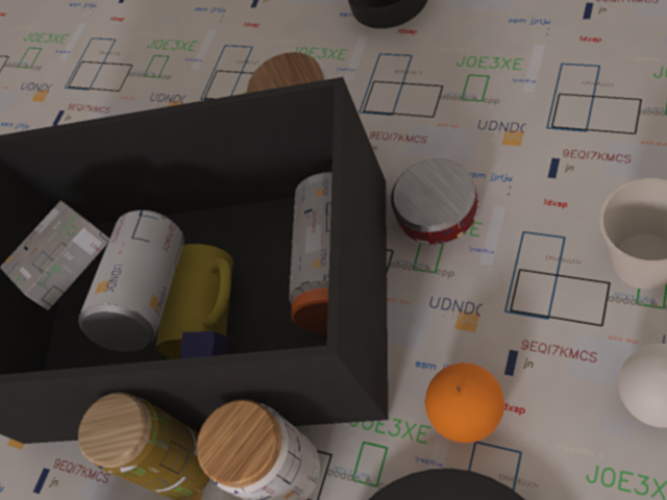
depth from camera for the point at (161, 53)
Use metres. Round it.
=> Looks like 1.02 meters.
depth from camera for the can near (132, 282)
Use metres. Round it.
=> Looks like 0.68 meters.
depth from camera for the jar near (142, 446)
Use metres. Round it.
=> Looks like 0.61 meters.
depth from camera for the point at (494, 226)
Use metres. Round it.
=> Looks like 0.76 meters.
depth from camera for the point at (141, 208)
Use metres. Round it.
=> Looks like 0.87 meters.
depth from camera for the point at (431, 419)
Use metres. Round it.
=> Looks like 0.65 meters.
The jar near (142, 446) and the point at (217, 242): distance? Use metres. Round it.
=> 0.28 meters or so.
